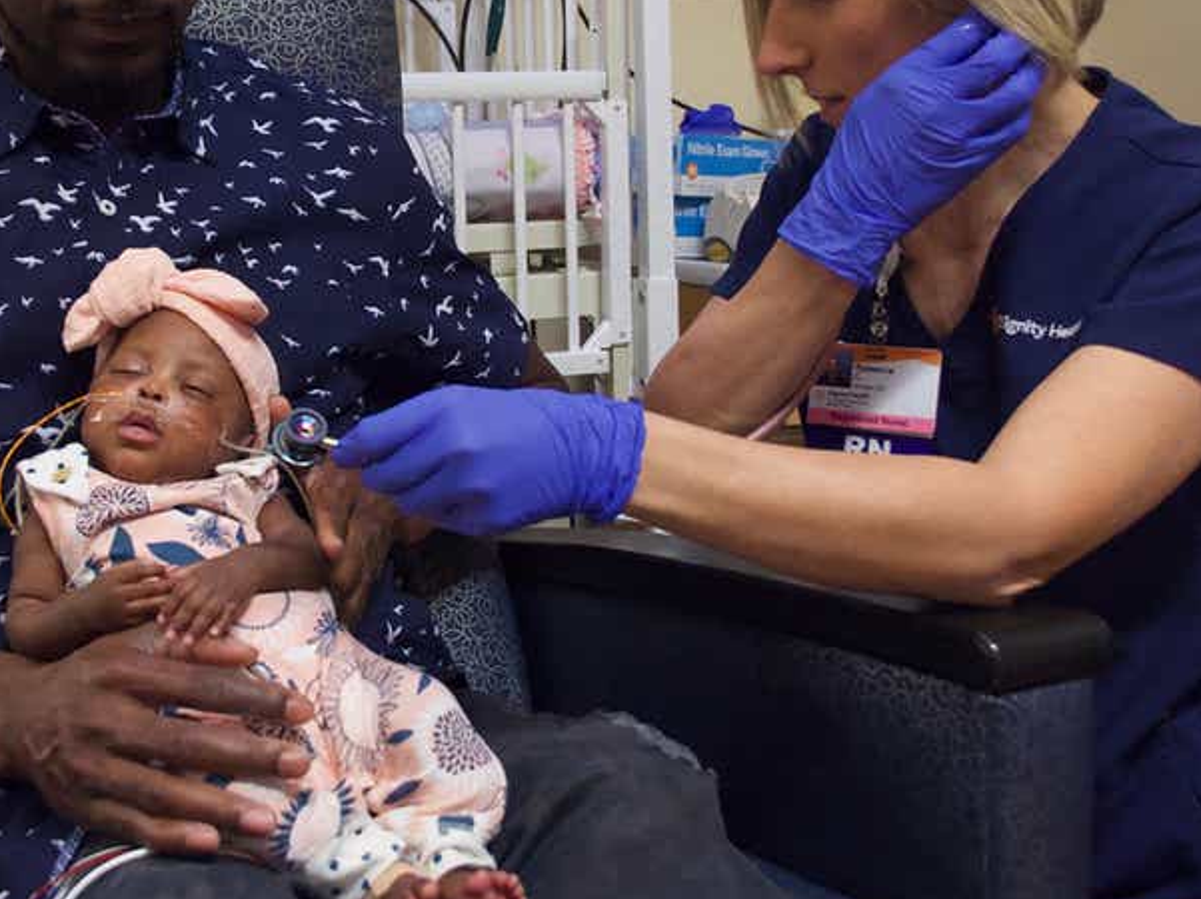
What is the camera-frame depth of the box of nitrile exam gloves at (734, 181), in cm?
232.2
